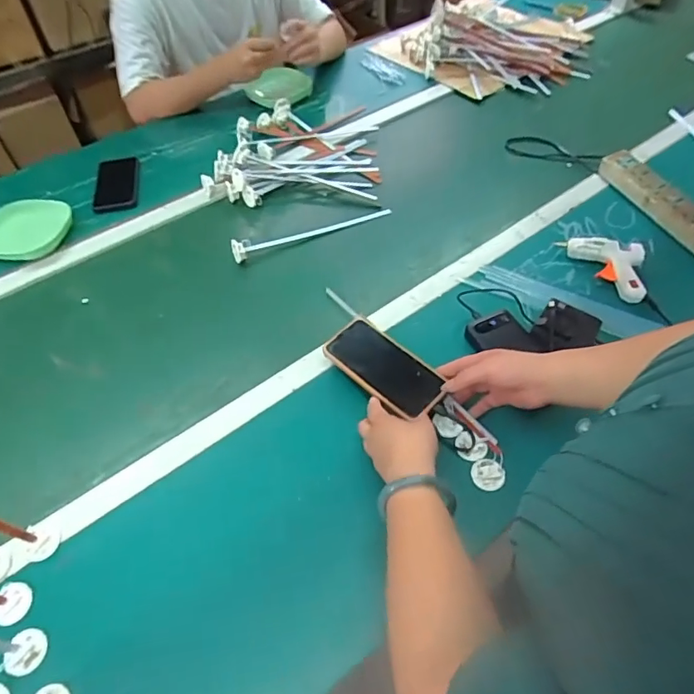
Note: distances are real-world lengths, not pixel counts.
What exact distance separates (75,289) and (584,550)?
0.821 metres

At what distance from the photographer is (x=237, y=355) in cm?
80.1

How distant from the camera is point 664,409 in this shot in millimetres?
277

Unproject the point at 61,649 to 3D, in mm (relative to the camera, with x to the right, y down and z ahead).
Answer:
(-289, 306, 519)

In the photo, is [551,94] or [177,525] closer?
[177,525]

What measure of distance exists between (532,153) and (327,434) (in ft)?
2.373

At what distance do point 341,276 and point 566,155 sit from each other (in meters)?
0.507

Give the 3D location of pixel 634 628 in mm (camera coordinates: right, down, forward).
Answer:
(99, 97, 177)

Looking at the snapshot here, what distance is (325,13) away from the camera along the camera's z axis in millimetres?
1272

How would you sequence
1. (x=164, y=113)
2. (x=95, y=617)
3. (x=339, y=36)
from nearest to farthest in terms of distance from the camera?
(x=95, y=617) → (x=164, y=113) → (x=339, y=36)

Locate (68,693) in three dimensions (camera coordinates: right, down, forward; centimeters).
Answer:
(-26.9, 33.4, 49.5)

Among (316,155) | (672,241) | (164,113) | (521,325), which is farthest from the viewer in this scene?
(164,113)

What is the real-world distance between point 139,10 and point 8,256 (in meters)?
0.591

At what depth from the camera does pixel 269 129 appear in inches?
41.90

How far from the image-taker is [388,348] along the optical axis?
2.262 ft

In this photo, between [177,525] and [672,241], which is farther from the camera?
[672,241]

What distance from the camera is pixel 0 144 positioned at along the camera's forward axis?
1570 millimetres

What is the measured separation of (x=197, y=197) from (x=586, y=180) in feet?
2.343

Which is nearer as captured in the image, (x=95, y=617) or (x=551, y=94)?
(x=95, y=617)

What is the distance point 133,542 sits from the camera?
0.581m

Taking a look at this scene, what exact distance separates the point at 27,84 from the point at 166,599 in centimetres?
162.8

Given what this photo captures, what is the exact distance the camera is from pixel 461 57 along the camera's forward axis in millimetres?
1181

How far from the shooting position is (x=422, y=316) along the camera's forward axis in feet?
2.488
